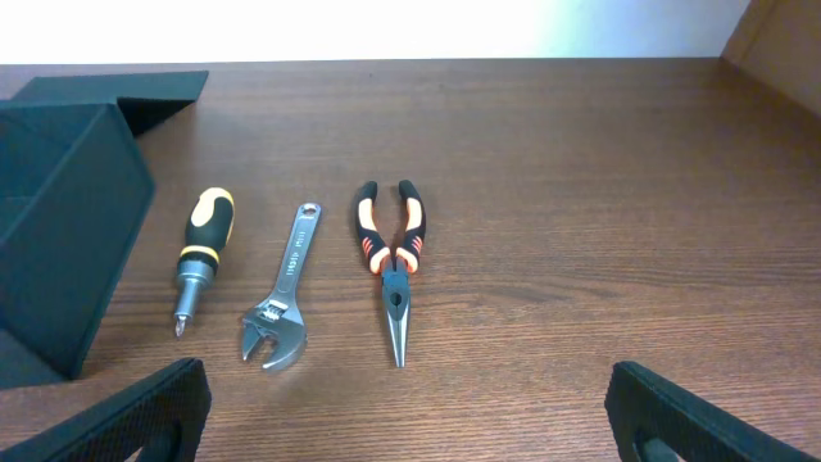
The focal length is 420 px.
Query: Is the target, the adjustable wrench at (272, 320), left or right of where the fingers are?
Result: Left, I think.
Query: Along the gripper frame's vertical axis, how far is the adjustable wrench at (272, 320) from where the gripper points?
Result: Move the gripper 8.8 centimeters down.
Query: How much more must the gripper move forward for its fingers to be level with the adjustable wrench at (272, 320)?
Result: It's 13.9 centimeters.
